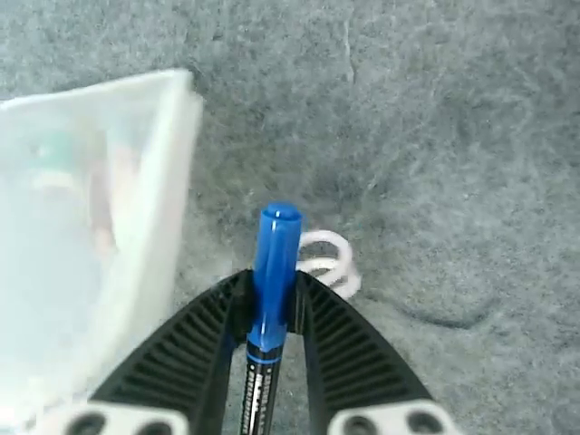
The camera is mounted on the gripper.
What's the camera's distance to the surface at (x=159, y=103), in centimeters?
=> 25.6 cm
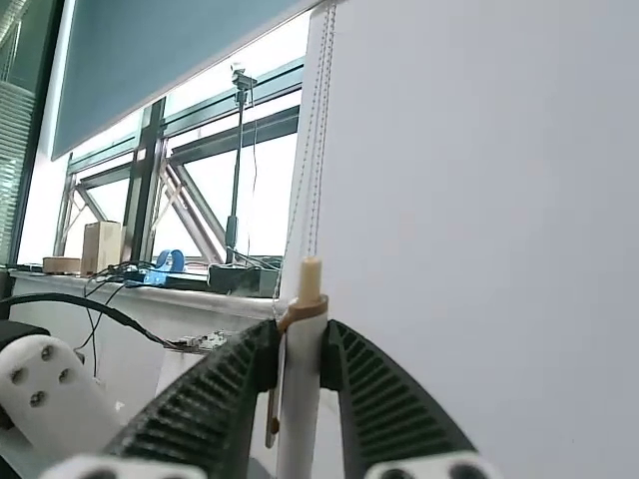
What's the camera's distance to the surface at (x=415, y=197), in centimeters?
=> 55.7 cm
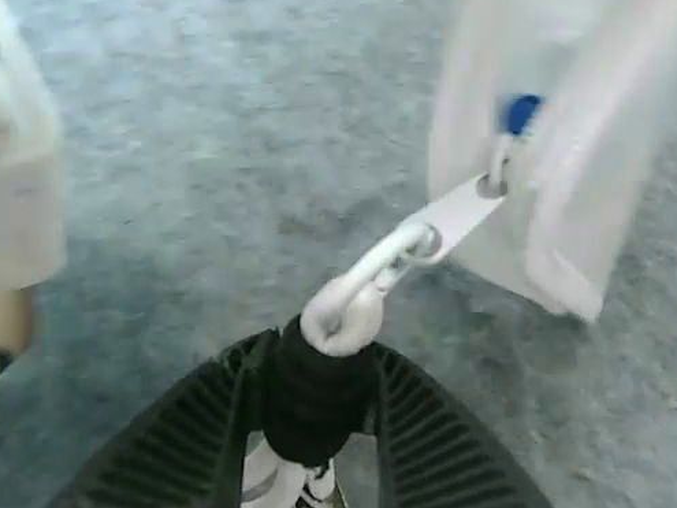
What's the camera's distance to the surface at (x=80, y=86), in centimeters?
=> 23.8 cm
